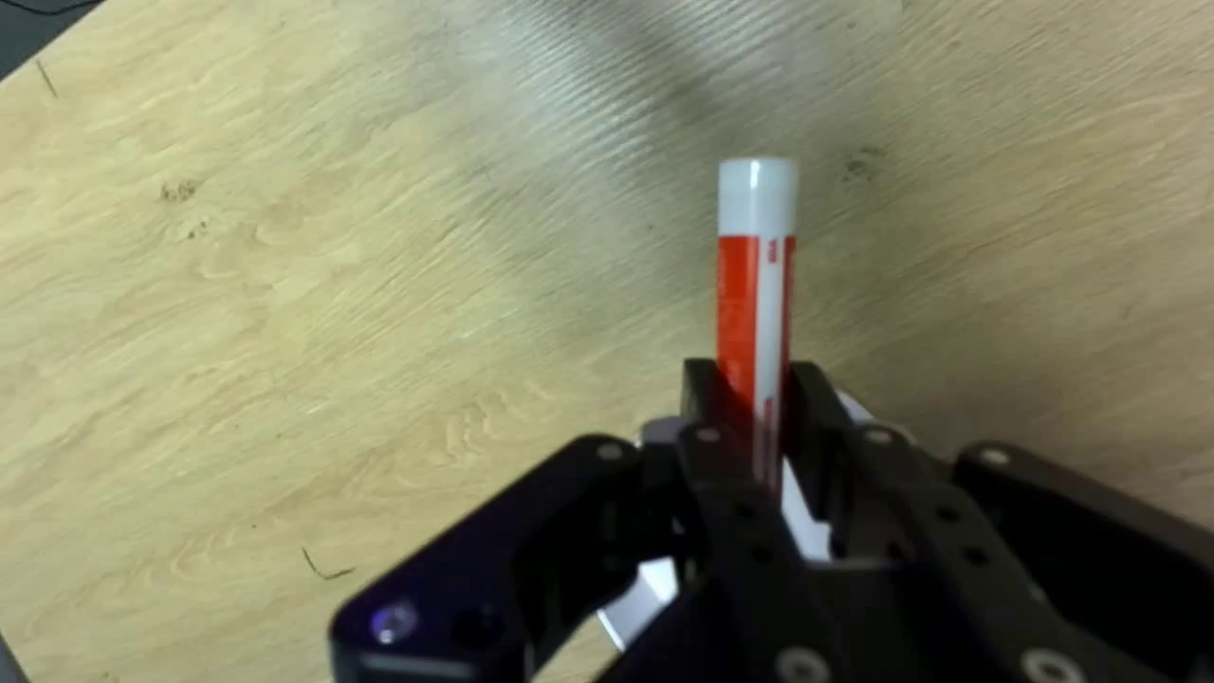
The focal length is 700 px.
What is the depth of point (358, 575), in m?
0.460
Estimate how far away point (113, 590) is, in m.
0.503
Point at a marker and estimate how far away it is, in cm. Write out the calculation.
Pixel: (756, 181)
Opposite edges: (717, 323), (787, 326)
Size in the image = sqrt((787 - 717)^2 + (326 - 323)^2) = 70 px
Physical size ≈ 1.6 cm
Depth = focal length * physical size / size in the image = 700 * 1.6 / 70 = 16.0 cm
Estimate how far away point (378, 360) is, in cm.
42.5
